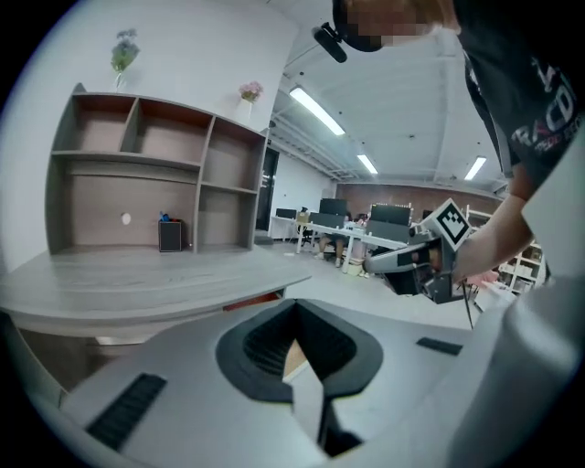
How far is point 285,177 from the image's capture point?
12.056 ft

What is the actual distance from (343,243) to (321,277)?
896mm

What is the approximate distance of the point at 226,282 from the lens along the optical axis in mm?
311

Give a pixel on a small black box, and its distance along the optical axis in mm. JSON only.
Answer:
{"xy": [169, 235], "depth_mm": 385}

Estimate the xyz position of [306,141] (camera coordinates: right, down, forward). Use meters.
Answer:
(0.294, -2.079, 2.756)

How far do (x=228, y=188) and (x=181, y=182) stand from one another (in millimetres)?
197

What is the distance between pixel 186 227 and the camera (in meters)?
0.478

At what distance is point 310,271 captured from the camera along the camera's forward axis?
209.4 cm

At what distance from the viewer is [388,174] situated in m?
3.560

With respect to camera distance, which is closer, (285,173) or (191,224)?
(191,224)

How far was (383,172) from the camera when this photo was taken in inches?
140.86

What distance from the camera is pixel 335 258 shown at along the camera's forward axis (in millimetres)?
2903

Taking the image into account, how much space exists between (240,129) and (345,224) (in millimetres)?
2169

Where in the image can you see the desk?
(137, 279)

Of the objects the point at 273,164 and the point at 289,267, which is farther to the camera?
the point at 273,164

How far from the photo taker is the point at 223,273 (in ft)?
1.155

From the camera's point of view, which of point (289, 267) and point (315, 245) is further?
point (315, 245)

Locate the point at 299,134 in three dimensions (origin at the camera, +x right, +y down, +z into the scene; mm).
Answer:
(122, -2088, 2549)

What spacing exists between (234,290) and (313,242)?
10.776ft
